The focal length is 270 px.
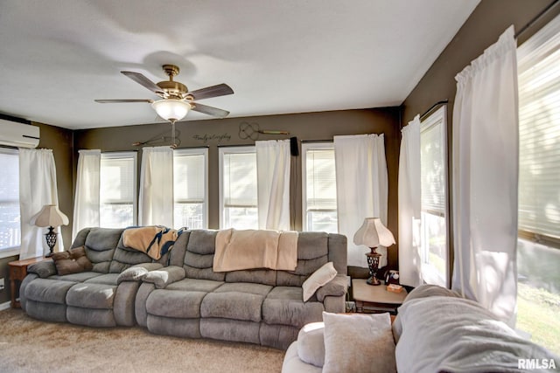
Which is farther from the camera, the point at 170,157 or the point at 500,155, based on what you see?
the point at 170,157

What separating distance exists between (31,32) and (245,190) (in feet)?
9.03

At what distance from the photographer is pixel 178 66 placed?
2.35 meters

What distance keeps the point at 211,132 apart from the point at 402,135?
2720 millimetres

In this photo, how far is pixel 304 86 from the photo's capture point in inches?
114

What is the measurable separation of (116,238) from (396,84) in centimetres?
406

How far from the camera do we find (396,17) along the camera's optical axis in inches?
68.2

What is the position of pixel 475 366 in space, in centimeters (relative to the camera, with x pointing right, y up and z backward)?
(60, -55, -83)

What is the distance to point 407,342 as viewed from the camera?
1.25 metres

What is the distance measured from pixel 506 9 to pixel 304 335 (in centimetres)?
211

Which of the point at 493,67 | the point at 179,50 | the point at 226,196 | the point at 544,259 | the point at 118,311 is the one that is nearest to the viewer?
the point at 544,259

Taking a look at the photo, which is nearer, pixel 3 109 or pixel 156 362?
pixel 156 362

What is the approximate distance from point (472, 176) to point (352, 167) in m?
2.14

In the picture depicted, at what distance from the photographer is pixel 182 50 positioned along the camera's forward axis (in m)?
2.09

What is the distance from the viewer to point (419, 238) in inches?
104

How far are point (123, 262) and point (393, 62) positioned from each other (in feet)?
12.8

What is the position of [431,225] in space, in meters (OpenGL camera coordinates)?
(1.40, -0.36, -2.49)

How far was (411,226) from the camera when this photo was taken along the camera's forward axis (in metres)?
2.91

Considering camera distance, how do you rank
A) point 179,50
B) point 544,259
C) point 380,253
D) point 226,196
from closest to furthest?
1. point 544,259
2. point 179,50
3. point 380,253
4. point 226,196

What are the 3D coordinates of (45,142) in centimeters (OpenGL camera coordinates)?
(-373, 69, -429)

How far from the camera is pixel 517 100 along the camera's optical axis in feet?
3.91

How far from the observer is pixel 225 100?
334cm

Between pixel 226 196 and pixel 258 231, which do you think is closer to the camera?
pixel 258 231
